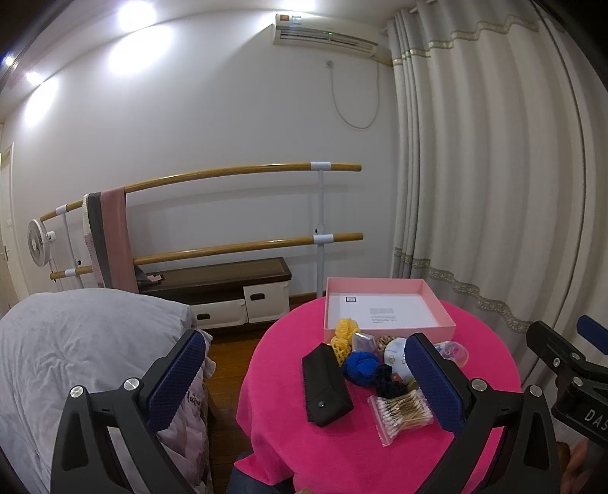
[request] For this image, determine the depth of point (382, 261). Give it in cm. Roughly is fine.
[reply] 242
[request] Guess how far point (446, 195) is from the lens. Give it in cm. Roughly is fine.
[reply] 145
[request] What's the camera's distance to point (354, 266) (cm)? Roughly is fine.
[reply] 236
[request] Would you say point (144, 228) is behind point (454, 195), depth-wise, from the camera's view?
[reply] Yep.
[request] is point (333, 403) more distant from the lens than point (361, 244)
[reply] Nope.
[request] How far is point (333, 403) to point (382, 261) (cm)? Roughly is fine.
[reply] 225
[request] how far away is point (354, 266) from point (446, 195)
Give it in cm. Roughly is fine.
[reply] 116
